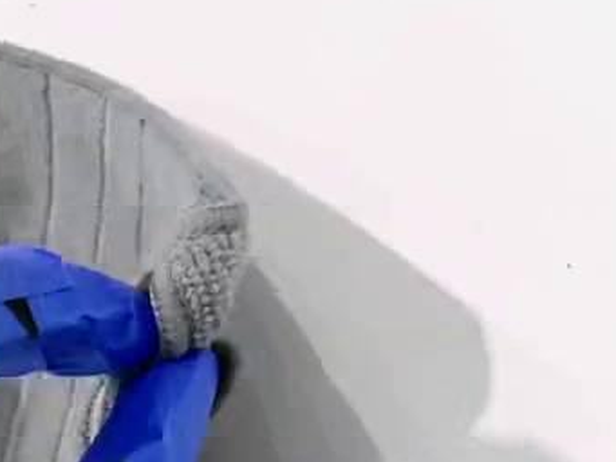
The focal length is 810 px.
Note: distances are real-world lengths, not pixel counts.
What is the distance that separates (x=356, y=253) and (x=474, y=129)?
3.9 centimetres

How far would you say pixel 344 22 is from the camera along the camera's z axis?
0.20 metres

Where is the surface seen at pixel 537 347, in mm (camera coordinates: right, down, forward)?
(49, 25, 178)

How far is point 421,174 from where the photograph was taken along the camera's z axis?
19.0cm

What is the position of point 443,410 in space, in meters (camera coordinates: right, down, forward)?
(0.030, 0.040, 0.182)

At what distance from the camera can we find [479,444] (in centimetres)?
17.9

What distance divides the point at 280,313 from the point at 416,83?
63 mm

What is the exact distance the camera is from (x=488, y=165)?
0.19m

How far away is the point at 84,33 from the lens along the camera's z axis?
22.1 centimetres

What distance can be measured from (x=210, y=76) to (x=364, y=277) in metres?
0.07

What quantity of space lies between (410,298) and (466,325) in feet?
0.04

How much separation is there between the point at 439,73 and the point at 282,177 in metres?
0.04

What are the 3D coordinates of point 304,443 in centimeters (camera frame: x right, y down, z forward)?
(-0.1, 5.0, 19.0)

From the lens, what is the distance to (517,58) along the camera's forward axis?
0.613ft

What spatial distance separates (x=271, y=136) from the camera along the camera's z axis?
7.92 inches

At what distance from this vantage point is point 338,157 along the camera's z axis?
19.6 cm

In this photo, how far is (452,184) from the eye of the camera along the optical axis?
0.614ft
